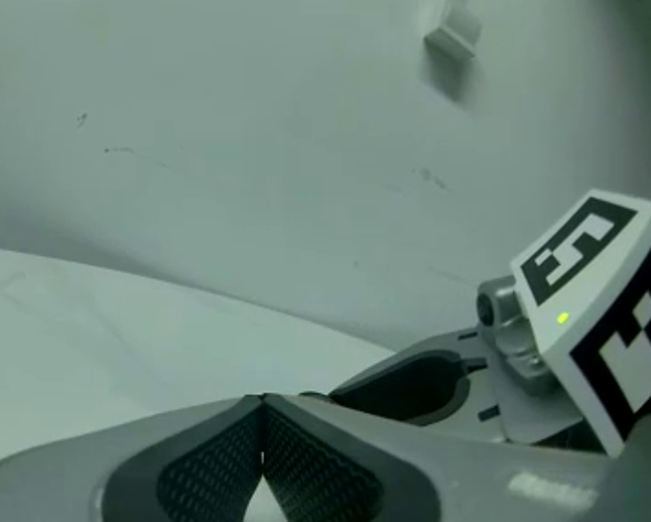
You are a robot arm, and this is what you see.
**Question:** What's the depth to the spot at pixel (449, 30) in centimetres?
**Answer:** 38.3cm

**Question:** Report the depth value at the spot at pixel (214, 515). Use centimetres.
**Answer:** 6.7cm

**Question:** Which lies at a shorter distance from the camera: the spot at pixel (380, 30) or the spot at pixel (135, 98)?
**Answer:** the spot at pixel (135, 98)

**Question:** What's nearer the camera in this picture, the spot at pixel (504, 233) or the spot at pixel (196, 384)?
**Answer:** the spot at pixel (196, 384)

**Question:** How far away from the viewer does the spot at pixel (222, 259) sit in centimetres?
**Answer:** 42.9cm

